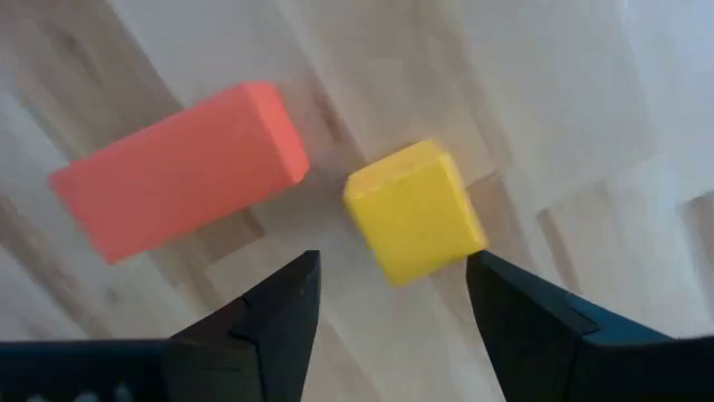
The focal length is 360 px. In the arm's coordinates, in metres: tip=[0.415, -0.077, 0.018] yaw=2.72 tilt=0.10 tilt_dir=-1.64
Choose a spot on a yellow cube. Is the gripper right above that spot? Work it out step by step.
Yellow cube: at (407, 202)
Spot straight below the gripper: (398, 263)
Error right in the picture ≈ 0.001 m
Error up in the picture ≈ 0.020 m
Picture right, in the arm's axes = (cos(yaw), sin(yaw)) = (cos(2.72), sin(2.72)) = (-0.912, 0.409)
Picture up, in the arm's axes = (-sin(yaw), cos(yaw)) = (-0.409, -0.912)
Move = error right × picture right + error up × picture up = 0.001 × (-0.912, 0.409) + 0.020 × (-0.409, -0.912) = (-0.009, -0.018) m
Target = tip + move = (0.415, -0.077) + (-0.009, -0.018) = (0.406, -0.095) m
Distance to move = √((-0.009)² + (-0.018)²) = 0.02012 m
Lined up (within 0.02 m)? 0.02012 ≥ 0.02, so no
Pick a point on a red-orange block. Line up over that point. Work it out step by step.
Red-orange block: at (216, 158)
Spot straight below the gripper: (398, 263)
Error right in the picture ≈ -0.049 m
Error up in the picture ≈ 0.033 m
Picture right, in the arm's axes = (cos(yaw), sin(yaw)) = (cos(2.72), sin(2.72)) = (-0.912, 0.409)
Picture up, in the arm's axes = (-sin(yaw), cos(yaw)) = (-0.409, -0.912)
Move = error right × picture right + error up × picture up = -0.049 × (-0.912, 0.409) + 0.033 × (-0.409, -0.912) = (0.031, -0.050) m
Target = tip + move = (0.415, -0.077) + (0.031, -0.050) = (0.446, -0.127) m
Distance to move = √(0.031² + (-0.050)²) = 0.059 m
Lined up before the move (within 0.02 m)? 0.059 ≥ 0.02, so no
